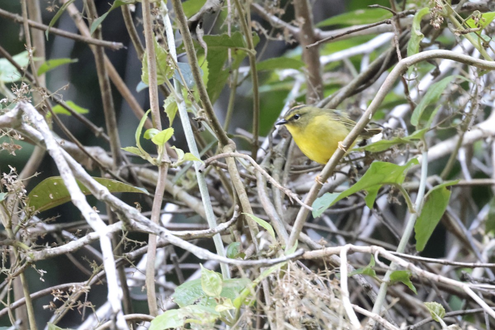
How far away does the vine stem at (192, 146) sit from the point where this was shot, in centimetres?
80.9 centimetres
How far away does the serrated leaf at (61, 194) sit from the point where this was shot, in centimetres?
80.6 centimetres
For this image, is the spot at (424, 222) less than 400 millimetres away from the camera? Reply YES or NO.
NO
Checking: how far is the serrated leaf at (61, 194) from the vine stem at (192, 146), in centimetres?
15.6 centimetres
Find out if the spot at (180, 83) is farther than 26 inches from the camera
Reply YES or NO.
YES
